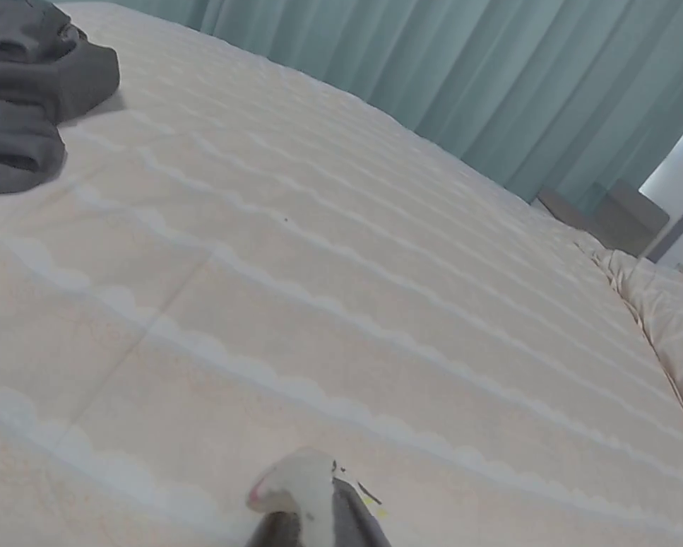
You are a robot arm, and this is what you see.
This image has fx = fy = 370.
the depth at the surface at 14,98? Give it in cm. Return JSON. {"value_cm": 20.3}
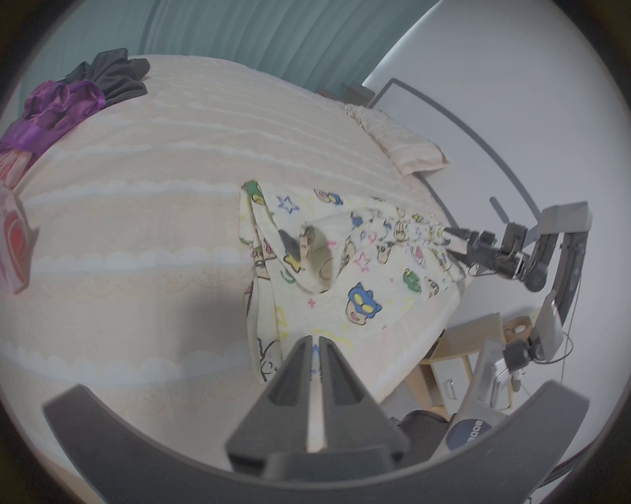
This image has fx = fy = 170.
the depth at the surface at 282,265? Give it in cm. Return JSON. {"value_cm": 13.2}
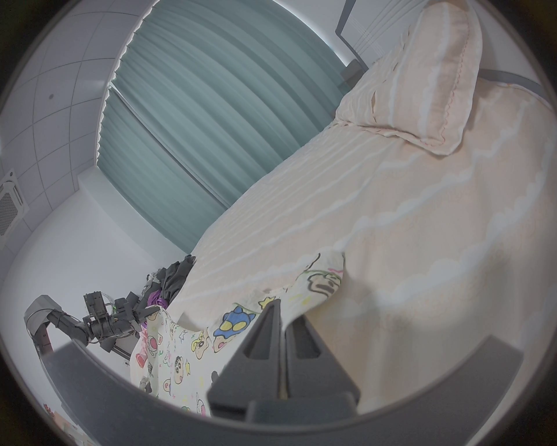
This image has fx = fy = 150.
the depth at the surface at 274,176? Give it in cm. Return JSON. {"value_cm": 80.9}
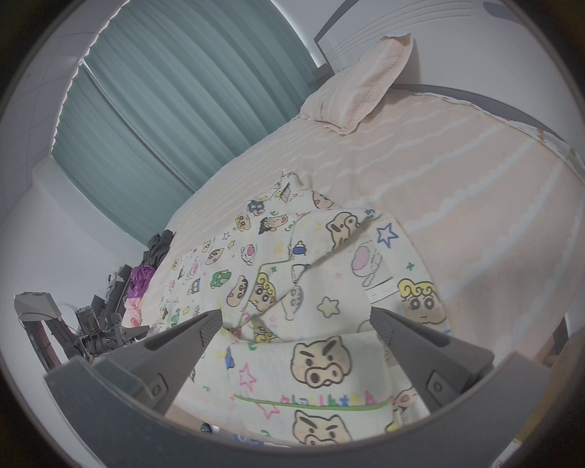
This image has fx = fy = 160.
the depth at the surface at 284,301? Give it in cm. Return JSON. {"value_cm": 18.7}
